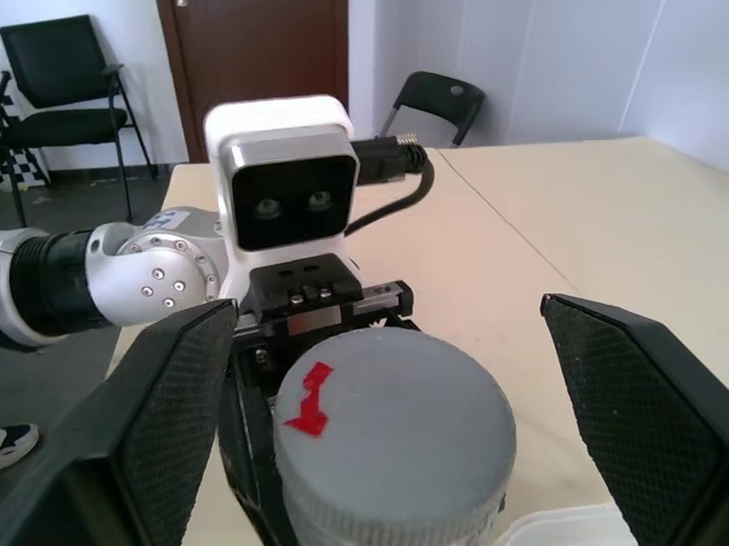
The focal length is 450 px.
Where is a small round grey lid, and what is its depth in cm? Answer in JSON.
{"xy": [408, 463], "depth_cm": 7.7}
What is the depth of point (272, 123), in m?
0.135
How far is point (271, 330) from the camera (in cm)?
14.1
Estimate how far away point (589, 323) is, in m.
0.084
